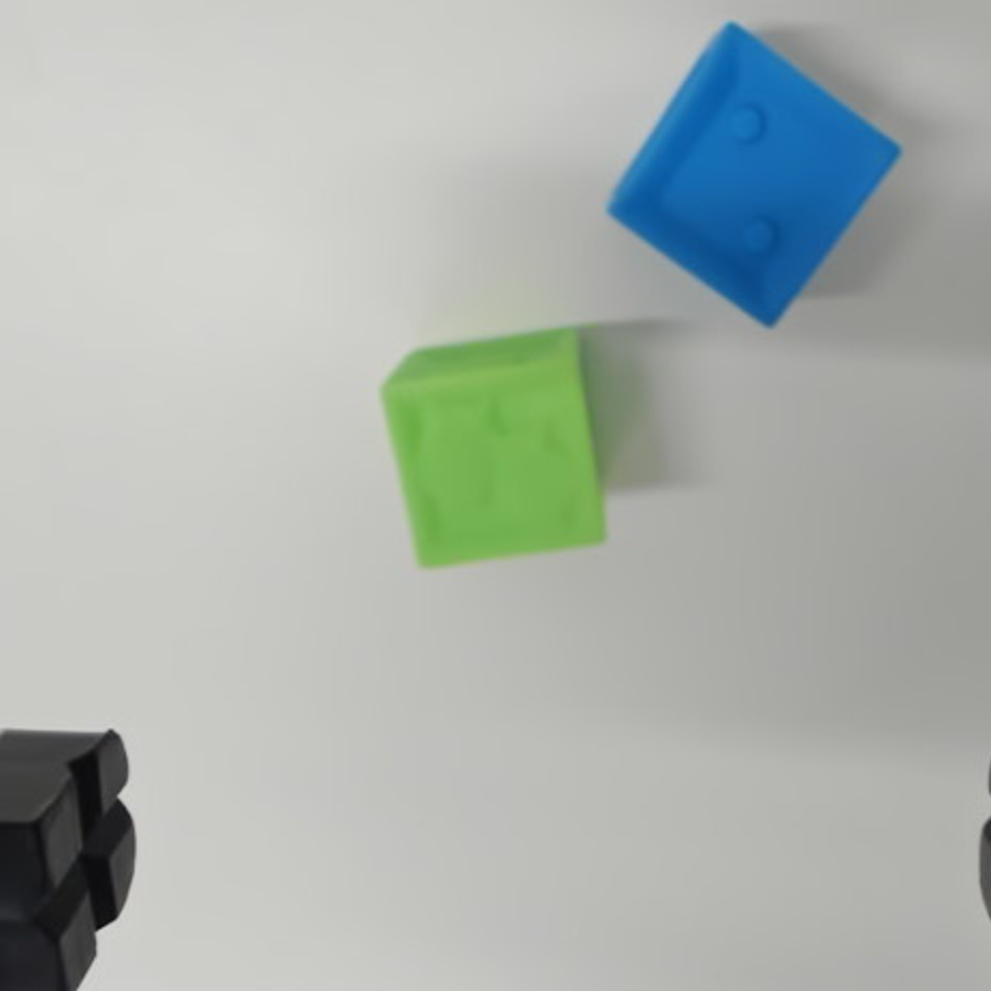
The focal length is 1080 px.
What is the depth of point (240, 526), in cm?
35.7
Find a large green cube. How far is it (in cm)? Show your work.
Pixel: (490, 430)
Edge pixels: (398, 462), (591, 434)
Size in pixels = √((591 − 398)² + (462 − 434)²) = 195 px
Real size ≈ 5.3 cm
Distance from the camera = focal length × real size / size in pixels = 1080 × 5.3 / 195 = 29.4 cm
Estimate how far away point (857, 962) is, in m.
0.403
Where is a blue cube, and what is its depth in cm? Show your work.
Pixel: (757, 169)
Edge pixels: (685, 266), (814, 86)
Size in pixels = √((814 − 685)² + (266 − 86)²) = 221 px
Real size ≈ 5.4 cm
Distance from the camera = focal length × real size / size in pixels = 1080 × 5.4 / 221 = 26.4 cm
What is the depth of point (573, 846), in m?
0.390
